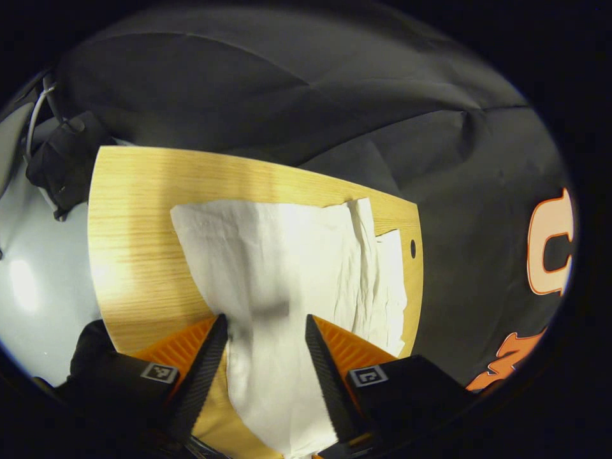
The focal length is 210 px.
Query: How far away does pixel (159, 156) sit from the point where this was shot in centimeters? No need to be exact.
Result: about 12 centimeters
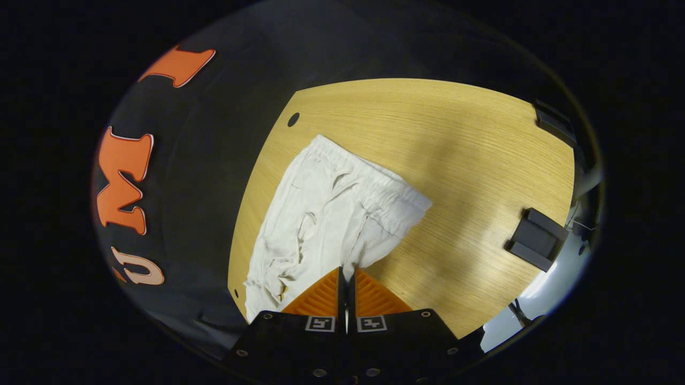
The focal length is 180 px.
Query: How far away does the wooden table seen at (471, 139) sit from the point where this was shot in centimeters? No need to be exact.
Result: about 17 centimeters
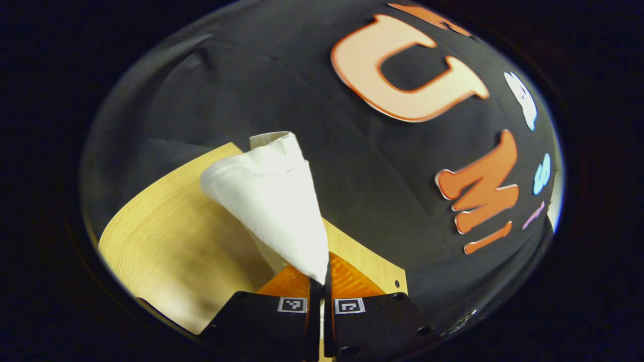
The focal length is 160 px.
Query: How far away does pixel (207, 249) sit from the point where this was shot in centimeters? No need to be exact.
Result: about 23 centimeters
